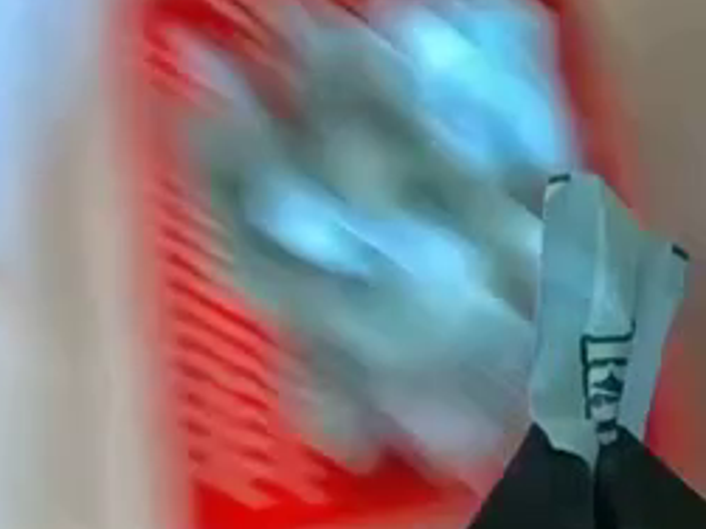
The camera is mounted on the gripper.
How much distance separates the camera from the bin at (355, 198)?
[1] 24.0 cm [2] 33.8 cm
1
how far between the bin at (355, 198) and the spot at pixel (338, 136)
1.8 cm
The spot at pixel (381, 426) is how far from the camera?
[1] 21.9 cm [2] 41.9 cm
1
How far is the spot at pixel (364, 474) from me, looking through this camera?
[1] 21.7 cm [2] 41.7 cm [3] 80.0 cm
1
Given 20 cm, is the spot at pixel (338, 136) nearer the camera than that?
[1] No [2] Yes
1
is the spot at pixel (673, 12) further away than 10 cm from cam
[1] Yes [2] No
1
